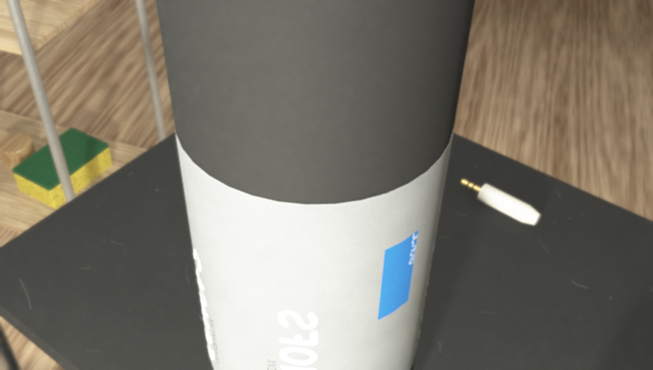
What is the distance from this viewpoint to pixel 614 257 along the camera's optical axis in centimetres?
39.8

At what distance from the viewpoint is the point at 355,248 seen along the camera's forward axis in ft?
0.704

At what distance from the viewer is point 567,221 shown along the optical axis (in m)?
0.418

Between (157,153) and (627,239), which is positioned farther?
(157,153)

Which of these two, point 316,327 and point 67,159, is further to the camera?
point 67,159

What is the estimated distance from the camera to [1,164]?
0.911m

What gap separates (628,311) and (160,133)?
65.2 centimetres

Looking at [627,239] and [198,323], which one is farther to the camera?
[627,239]

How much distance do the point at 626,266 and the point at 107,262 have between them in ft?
0.909

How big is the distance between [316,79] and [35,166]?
76.2cm

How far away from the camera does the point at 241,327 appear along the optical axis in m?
0.248

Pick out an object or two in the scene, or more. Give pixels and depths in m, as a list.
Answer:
- plug (504, 203): 0.416 m

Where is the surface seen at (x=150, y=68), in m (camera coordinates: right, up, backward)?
(-0.201, 0.133, -0.840)

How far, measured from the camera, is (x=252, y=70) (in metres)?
0.174

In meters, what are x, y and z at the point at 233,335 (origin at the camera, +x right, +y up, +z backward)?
(-0.032, -0.052, -0.255)

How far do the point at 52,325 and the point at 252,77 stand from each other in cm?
23.6

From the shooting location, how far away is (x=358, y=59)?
17.1 centimetres

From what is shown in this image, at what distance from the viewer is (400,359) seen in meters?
0.275
